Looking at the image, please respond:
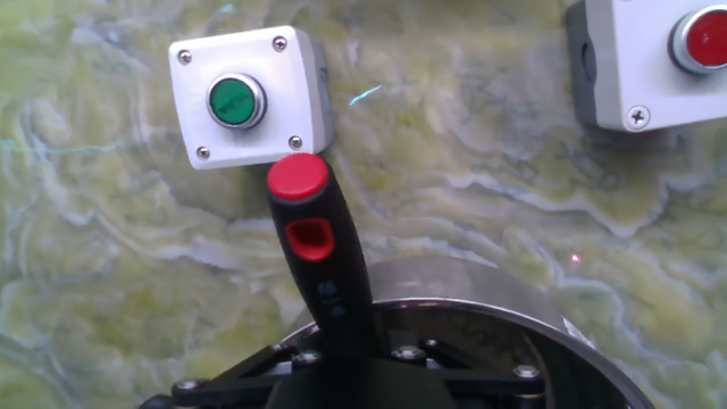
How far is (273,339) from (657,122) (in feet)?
0.940

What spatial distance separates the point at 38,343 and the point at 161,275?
123 millimetres

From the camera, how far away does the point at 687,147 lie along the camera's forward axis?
1.067ft

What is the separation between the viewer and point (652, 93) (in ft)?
0.804

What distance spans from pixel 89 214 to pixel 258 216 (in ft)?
0.412

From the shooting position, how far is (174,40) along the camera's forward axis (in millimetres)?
345

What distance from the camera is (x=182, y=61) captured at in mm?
275

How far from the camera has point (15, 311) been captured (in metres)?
0.399

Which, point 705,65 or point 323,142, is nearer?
point 705,65

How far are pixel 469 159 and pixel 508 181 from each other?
29mm

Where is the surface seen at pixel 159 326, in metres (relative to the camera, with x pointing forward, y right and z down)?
(0.390, -0.157, 0.096)

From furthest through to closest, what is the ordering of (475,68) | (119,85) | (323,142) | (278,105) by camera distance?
(119,85) → (475,68) → (323,142) → (278,105)

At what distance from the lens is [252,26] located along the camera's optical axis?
0.338 meters

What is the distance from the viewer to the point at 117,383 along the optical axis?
0.405 meters

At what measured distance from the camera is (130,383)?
404 mm

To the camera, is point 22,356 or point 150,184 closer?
point 150,184

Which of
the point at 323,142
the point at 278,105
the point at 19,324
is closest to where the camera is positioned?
the point at 278,105

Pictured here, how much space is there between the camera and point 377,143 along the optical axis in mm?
346

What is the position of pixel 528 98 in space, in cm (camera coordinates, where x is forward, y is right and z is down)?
(33.0, 10.4, -6.5)

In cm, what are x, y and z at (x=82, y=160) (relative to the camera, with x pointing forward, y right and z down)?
(36.8, -20.3, -2.8)

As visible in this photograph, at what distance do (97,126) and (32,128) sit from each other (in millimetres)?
49

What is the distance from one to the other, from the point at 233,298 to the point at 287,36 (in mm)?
201

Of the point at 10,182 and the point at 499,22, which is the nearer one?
the point at 499,22
